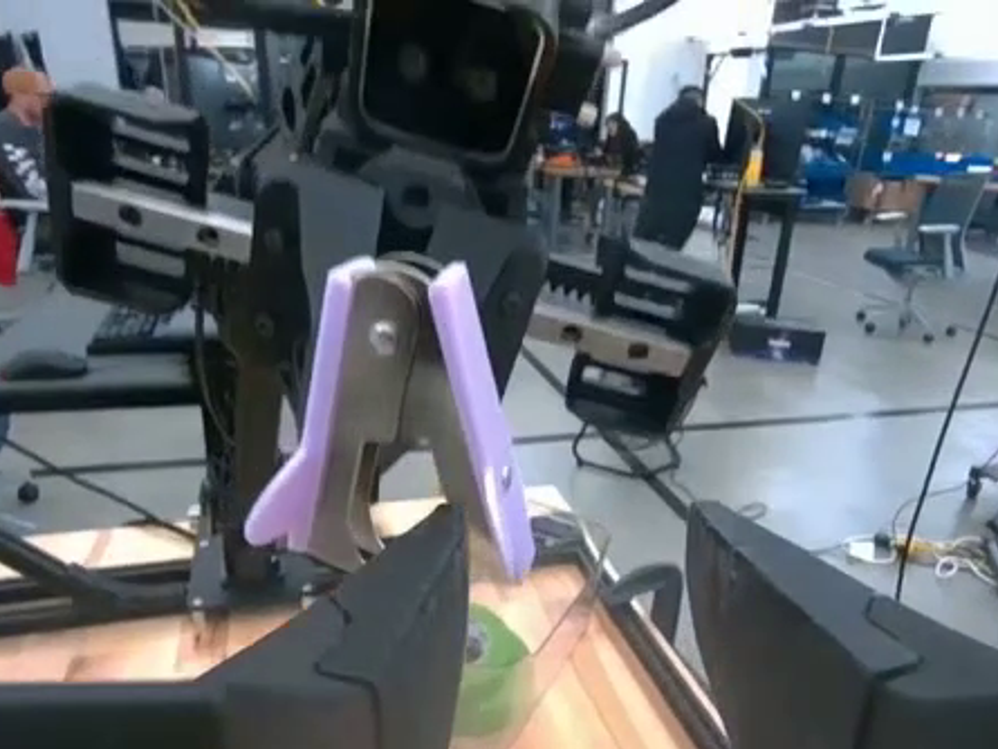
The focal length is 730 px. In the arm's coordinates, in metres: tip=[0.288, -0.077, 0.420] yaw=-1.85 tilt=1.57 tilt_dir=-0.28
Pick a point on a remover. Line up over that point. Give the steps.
Remover: at (393, 413)
Going straight down, the gripper lands: below the picture
Offset right in the picture ≈ -0.031 m
Offset up in the picture ≈ 0.009 m
Picture right, in the arm's axes = (cos(yaw), sin(yaw)) = (cos(-1.85), sin(-1.85)) = (-0.276, -0.961)
Picture up, in the arm's axes = (-sin(yaw), cos(yaw)) = (0.961, -0.276)
Move = offset right * picture right + offset up * picture up = -0.031 * (-0.276, -0.961) + 0.009 * (0.961, -0.276) = (0.017, 0.027) m
New position = tip + move = (0.288, -0.077) + (0.017, 0.027) = (0.305, -0.050) m
Length of the move = sqrt(0.017^2 + 0.027^2) = 0.032 m
Lined up before the move (within 0.02 m)? 0.032 >= 0.02, so no
